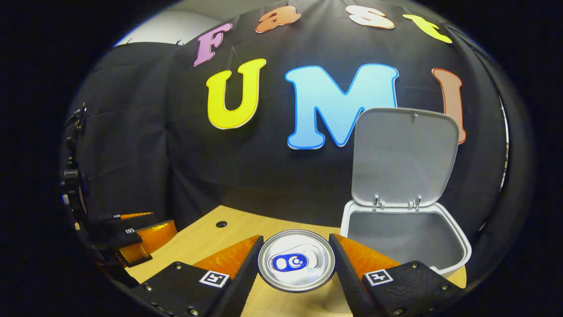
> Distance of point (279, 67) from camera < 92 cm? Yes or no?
yes
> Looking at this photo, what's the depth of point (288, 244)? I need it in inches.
4.4 in
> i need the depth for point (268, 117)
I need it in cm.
51.1 cm
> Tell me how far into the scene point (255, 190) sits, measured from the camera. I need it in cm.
62.4 cm
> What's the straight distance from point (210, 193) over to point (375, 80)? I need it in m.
0.867 m
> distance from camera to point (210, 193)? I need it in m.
0.737 m
